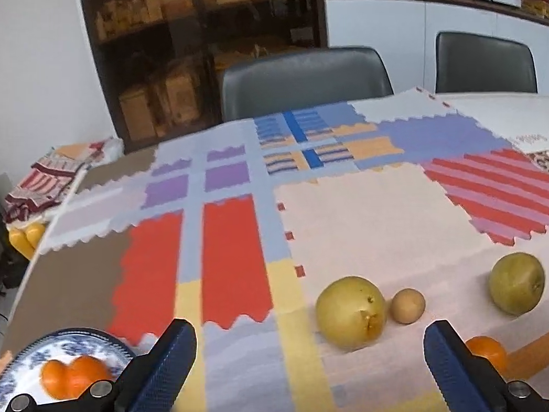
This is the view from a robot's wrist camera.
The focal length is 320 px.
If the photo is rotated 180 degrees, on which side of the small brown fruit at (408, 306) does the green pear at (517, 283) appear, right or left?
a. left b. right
a
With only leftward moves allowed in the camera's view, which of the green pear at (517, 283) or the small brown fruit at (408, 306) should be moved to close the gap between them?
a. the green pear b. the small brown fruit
a
